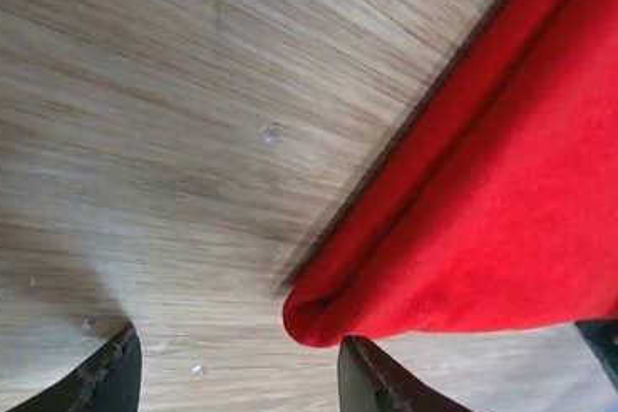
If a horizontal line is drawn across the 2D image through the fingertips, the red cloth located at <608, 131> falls above it.
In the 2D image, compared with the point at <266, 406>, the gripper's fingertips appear higher.
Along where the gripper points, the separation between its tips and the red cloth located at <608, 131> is 5.0 centimeters.
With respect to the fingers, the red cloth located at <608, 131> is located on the right.
